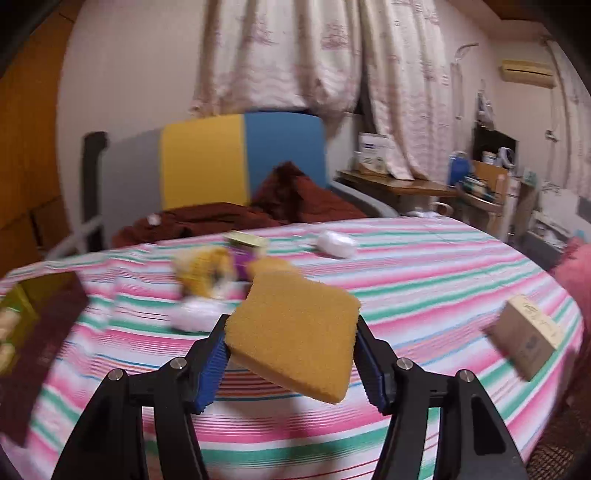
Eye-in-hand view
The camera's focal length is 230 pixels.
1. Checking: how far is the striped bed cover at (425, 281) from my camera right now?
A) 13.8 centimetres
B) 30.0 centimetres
B
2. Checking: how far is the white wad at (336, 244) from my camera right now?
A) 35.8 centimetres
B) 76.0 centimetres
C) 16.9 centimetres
A
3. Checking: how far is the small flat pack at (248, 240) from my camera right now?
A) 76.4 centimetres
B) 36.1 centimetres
B
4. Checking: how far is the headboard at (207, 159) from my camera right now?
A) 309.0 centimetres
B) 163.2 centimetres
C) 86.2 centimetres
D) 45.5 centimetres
C
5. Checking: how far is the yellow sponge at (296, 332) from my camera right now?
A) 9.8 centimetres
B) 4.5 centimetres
A
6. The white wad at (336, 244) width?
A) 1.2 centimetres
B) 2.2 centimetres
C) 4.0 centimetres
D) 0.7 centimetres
C
